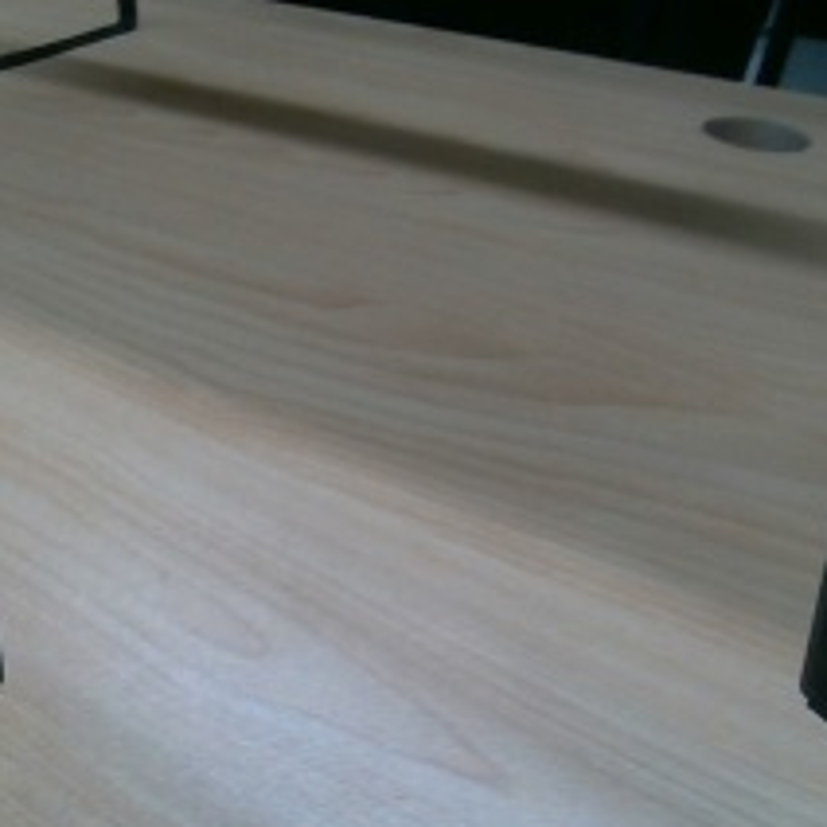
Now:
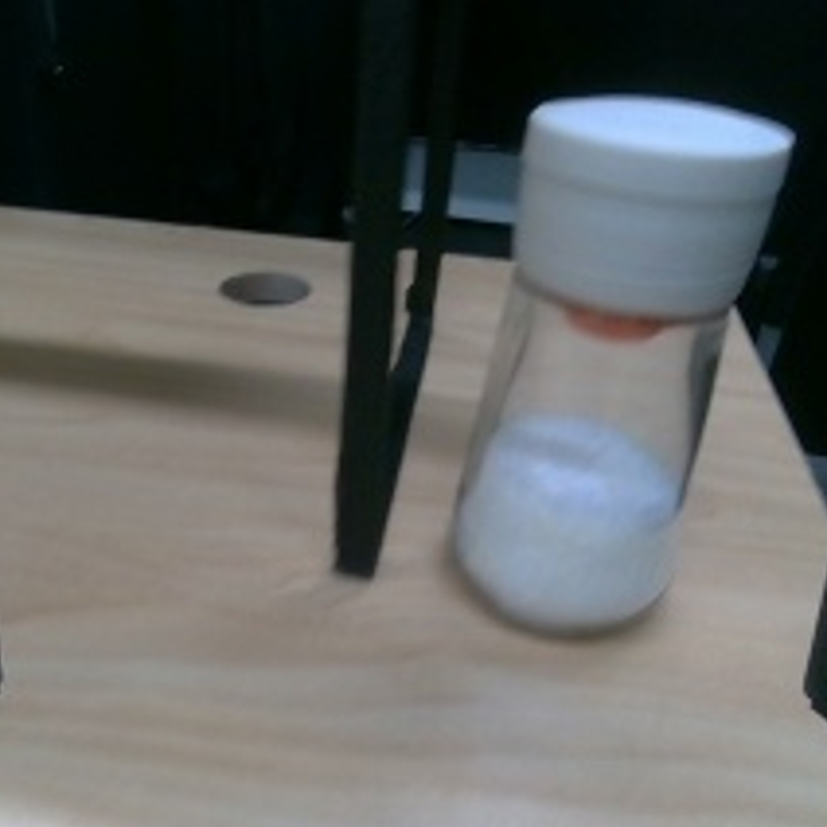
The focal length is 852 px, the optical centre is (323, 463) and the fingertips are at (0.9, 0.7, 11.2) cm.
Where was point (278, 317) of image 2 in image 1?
[784, 164]
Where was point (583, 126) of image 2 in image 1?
out of view
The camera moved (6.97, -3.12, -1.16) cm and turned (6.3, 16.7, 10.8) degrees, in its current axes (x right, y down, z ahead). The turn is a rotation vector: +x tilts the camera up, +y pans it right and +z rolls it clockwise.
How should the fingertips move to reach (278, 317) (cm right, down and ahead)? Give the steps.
In image 1: (784, 164)
Lens distortion: small
Corrected for the turn = (784, 164) rotated by (-6.3, -16.7, -10.8) degrees = (445, 239)
Parallax in x = 445 - 278 = 167 px
Pixels from centre = 445 - 323 = 122 px
Depth = (focal length × move right - pixels from centre × move ahead) / parallax = (852 × 6.97 - 122 × (-1.16)) / 167 = (5938.44 - (-141.52)) / 167 = 6079.96 / 167 = 36.4 cm
Right of the camera = (x - centre x) × depth / focal length = (278 - 323) × 36.4 / 852 = -1.9 cm
Down from the camera = (y - centre y) × depth / focal length = (317 - 463) × 36.4 / 852 = -6.2 cm
Offset = (right, down, depth) - fingertips = (-1.9, -6.2, 36.4) - (0.9, 0.7, 11.2) = (-2.8, -6.9, 25.2) cm
Between the fingers? no
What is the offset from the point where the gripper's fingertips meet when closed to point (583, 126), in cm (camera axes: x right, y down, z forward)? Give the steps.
In image 1: out of view, so can't triangulate
Depth by eye ≈ 17.3 cm
Right of the camera = (x - centre x) × depth / focal length = (583 - 323) × 17.3 / 852 = 5.3 cm
Down from the camera = (y - centre y) × depth / focal length = (126 - 463) × 17.3 / 852 = -6.8 cm
Offset = (right, down, depth) - fingertips = (5.3, -6.8, 17.3) - (0.9, 0.7, 11.2) = (4.4, -7.5, 6.1) cm
Between the fingers? no
